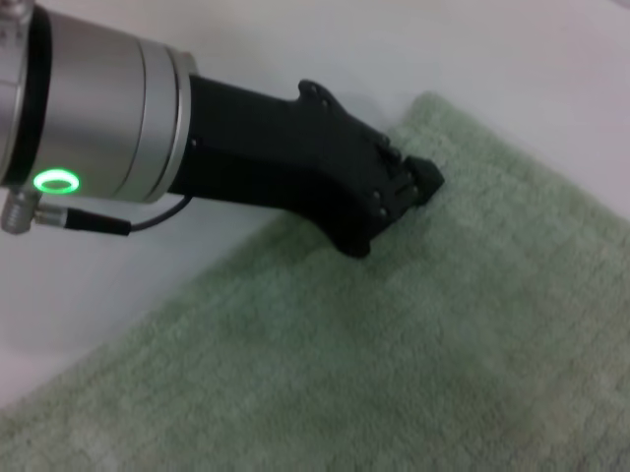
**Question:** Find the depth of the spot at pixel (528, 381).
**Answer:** 24.8 centimeters

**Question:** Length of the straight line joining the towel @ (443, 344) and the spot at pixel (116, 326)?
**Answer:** 14.6 centimeters

